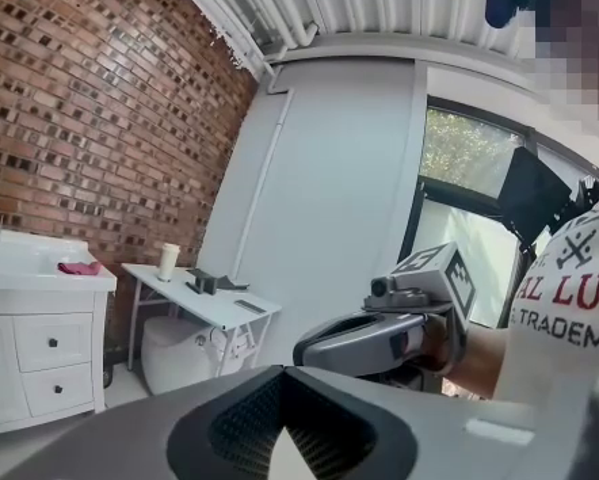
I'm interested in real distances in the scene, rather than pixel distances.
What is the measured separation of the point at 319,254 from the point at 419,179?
843 millimetres

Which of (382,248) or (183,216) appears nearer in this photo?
(382,248)

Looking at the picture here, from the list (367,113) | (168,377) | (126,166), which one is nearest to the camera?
(168,377)

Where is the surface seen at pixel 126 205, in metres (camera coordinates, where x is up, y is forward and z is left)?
(0.233, 0.983, 1.027)

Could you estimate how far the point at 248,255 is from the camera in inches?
57.39

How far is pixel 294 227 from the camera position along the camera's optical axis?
141.0 centimetres

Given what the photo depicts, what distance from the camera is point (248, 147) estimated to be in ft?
5.663

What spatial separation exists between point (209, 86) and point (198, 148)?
0.538m

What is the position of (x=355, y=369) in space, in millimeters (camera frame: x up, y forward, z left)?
(-95, 132, -44)

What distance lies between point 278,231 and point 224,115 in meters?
1.153

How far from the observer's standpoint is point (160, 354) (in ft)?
2.728

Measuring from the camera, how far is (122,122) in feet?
2.777

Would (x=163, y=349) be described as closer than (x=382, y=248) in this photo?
Yes

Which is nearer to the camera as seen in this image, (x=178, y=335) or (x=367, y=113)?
(x=178, y=335)

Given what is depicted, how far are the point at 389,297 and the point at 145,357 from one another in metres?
1.341

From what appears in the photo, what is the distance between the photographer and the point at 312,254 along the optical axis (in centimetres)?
132.8

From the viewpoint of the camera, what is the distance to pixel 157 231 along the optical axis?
1.219 m

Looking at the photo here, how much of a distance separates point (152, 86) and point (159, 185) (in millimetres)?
655

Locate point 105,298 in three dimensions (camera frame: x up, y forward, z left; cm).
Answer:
(-20.8, 55.1, 72.8)

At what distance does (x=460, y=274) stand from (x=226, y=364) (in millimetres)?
966

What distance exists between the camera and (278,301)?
51.65 inches

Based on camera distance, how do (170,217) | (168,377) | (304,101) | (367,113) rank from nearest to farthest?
1. (168,377)
2. (170,217)
3. (367,113)
4. (304,101)

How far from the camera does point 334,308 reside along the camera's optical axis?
1.208m
